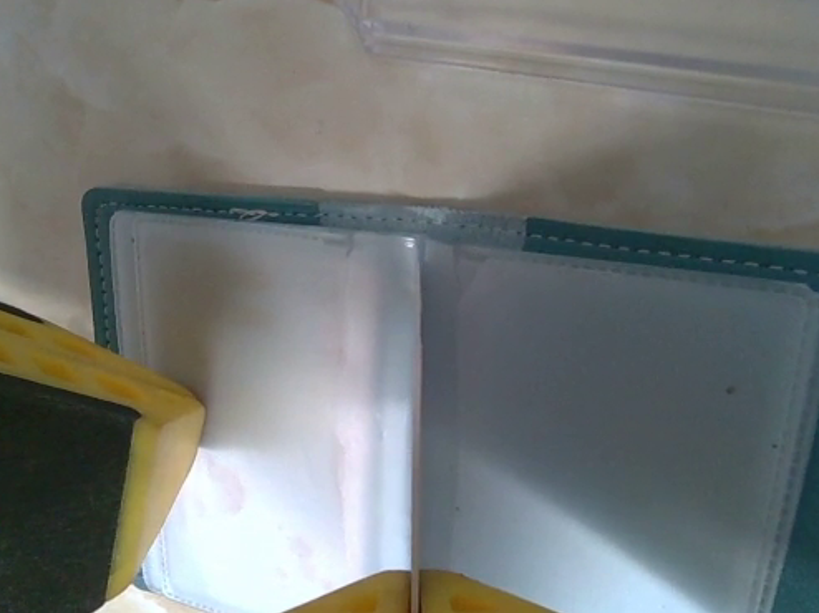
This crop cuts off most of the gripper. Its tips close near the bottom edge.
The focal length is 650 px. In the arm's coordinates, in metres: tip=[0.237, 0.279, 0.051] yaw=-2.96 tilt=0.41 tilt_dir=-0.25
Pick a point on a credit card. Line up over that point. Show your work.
Credit card: pixel (416, 431)
Spot straight below the gripper: (483, 492)
Error right in the picture ~ -0.013 m
Error up in the picture ~ 0.012 m
Picture right, in the arm's axes = (cos(yaw), sin(yaw)) = (cos(-2.96), sin(-2.96)) = (-0.984, -0.181)
Picture up, in the arm's axes = (-sin(yaw), cos(yaw)) = (0.181, -0.984)
Move = error right * picture right + error up * picture up = -0.013 * (-0.984, -0.181) + 0.012 * (0.181, -0.984) = (0.015, -0.009) m
Target = tip + move = (0.237, 0.279) + (0.015, -0.009) = (0.252, 0.270) m
Length of the move = sqrt(0.015**2 + (-0.009)**2) = 0.017 m
Lined up to begin with (within 0.02 m)? 0.017 < 0.02, so yes
